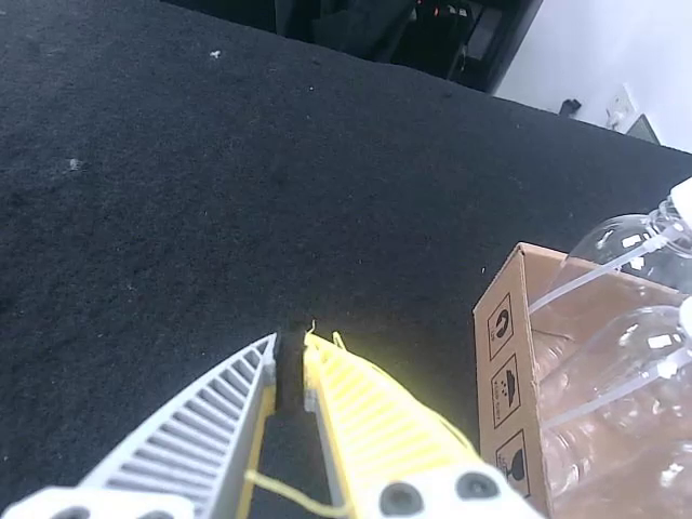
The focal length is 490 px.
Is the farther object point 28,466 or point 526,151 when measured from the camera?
point 526,151

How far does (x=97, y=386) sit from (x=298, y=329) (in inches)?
3.54

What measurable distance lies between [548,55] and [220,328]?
76.98 inches

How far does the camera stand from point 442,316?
263 millimetres

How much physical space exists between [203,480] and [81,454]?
5.33 inches

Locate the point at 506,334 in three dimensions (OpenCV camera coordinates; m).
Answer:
(0.075, 0.036, 0.212)

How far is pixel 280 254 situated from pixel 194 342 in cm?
6.8

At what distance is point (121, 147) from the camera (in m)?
0.293

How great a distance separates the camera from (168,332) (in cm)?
22.4

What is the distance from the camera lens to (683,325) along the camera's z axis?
135 millimetres

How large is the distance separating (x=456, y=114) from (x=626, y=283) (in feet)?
0.842

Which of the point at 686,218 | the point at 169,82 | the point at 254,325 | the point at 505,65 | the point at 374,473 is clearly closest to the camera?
the point at 374,473

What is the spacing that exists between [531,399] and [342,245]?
0.135 m

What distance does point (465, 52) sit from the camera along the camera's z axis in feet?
6.502

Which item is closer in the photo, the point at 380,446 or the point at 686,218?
the point at 380,446

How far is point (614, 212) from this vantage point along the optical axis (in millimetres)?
356

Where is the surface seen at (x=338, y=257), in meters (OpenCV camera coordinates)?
(0.003, 0.003, 0.274)

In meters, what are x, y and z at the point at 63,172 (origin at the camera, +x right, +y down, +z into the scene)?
(-0.149, -0.044, 0.271)

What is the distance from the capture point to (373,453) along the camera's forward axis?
8.6 cm

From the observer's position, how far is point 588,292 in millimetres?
187

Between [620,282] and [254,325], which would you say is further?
[254,325]

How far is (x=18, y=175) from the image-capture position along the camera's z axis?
26.4 centimetres

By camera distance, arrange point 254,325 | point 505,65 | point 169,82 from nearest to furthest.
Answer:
point 254,325 < point 169,82 < point 505,65
